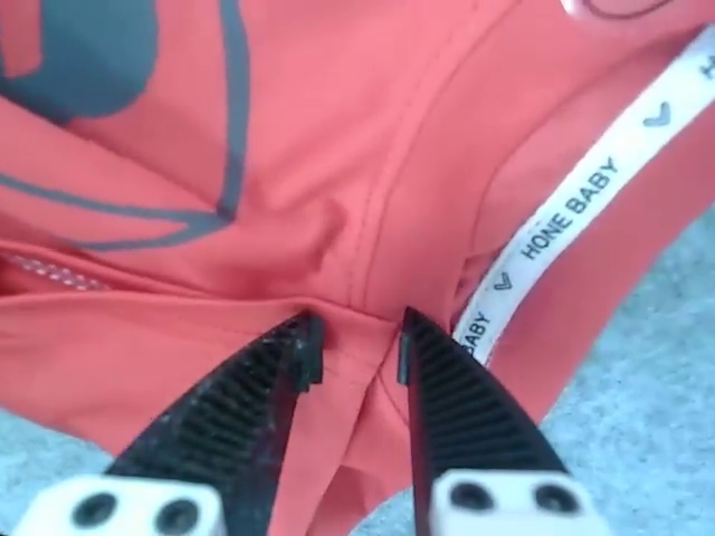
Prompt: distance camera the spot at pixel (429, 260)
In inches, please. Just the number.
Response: 4.6

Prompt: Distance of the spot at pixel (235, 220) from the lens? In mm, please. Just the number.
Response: 115

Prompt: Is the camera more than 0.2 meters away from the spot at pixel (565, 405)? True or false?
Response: False

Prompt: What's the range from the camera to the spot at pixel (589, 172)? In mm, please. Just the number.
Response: 104

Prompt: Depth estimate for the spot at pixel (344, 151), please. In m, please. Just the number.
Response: 0.105

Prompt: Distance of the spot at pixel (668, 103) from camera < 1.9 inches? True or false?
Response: False

